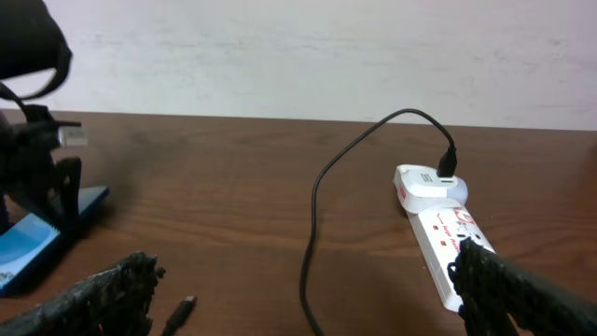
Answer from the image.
Can you tell how far the spot at [67, 315] is from the camera (centimeters)?
Answer:
about 6.4 cm
What depth would a depth sensor at the camera report for the spot at [164, 270] (centimeters)?
Answer:
about 28.6 cm
Tell me the distance from the camera to the spot at [75, 262]. (Unit: centimeters)
Answer:
about 29.9 cm
The spot at [288, 177] is how far from the camera (centimeters)?
Answer:
about 42.8 cm
Is the spot at [480, 275] less than 4.2 cm away from where the picture was taken? True or false?
Answer:
false
what is distance between the spot at [577, 65] and the spot at [75, 262]
(Unit: centimeters)
Answer:
about 80.8 cm
which is nearer, the spot at [320, 164] or the spot at [577, 65]
Answer:
the spot at [320, 164]
how far apart the spot at [164, 270] and the spot at [320, 164]
(Unit: centimeters)
Answer:
about 25.7 cm
